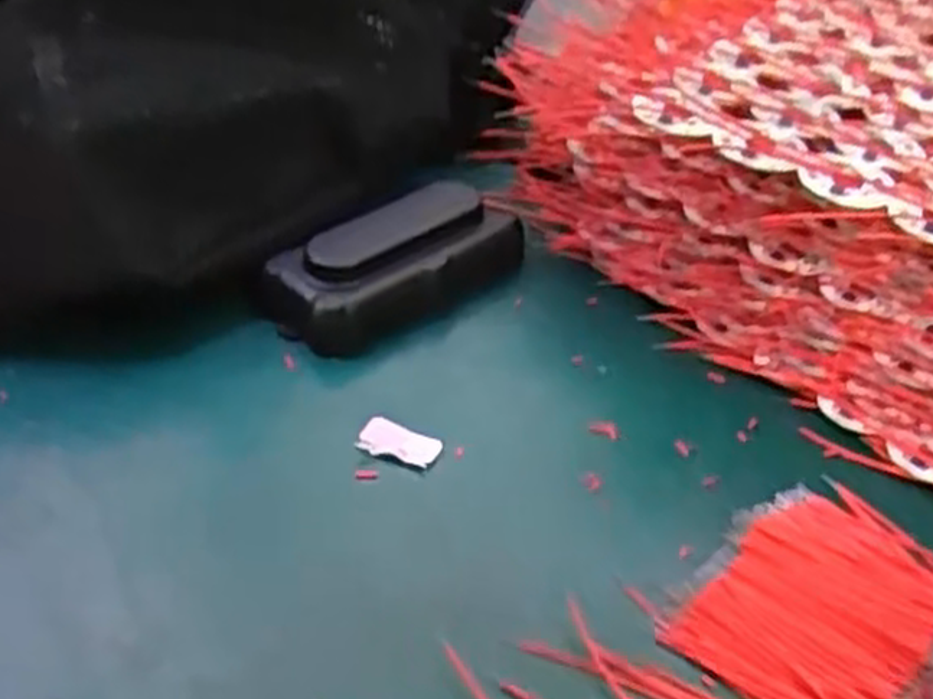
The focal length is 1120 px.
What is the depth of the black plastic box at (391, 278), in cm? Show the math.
Edge pixels: (278, 323), (508, 210)
Physical span ≈ 9.9 cm
Span in pixels = √((508 - 278)² + (323 - 210)²) = 256 px
Depth = focal length · physical span / span in pixels = 1120 · 9.9 / 256 = 43.3 cm
